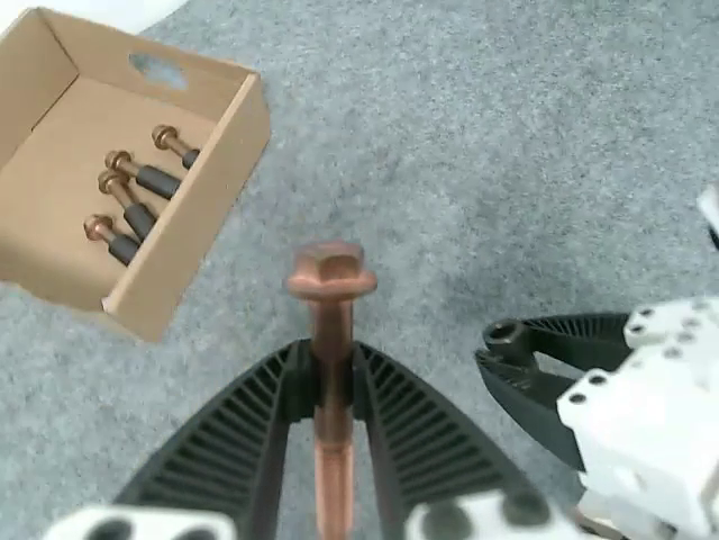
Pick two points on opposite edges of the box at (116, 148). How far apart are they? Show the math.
Actual size ≈ 19.9 cm
Edge pixels: (70, 307), (148, 40)
Apparent size = √((148 - 70)² + (307 - 40)²) = 278 px
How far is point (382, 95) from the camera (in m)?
0.432
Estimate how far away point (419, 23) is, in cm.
46.5
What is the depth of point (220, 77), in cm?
37.3
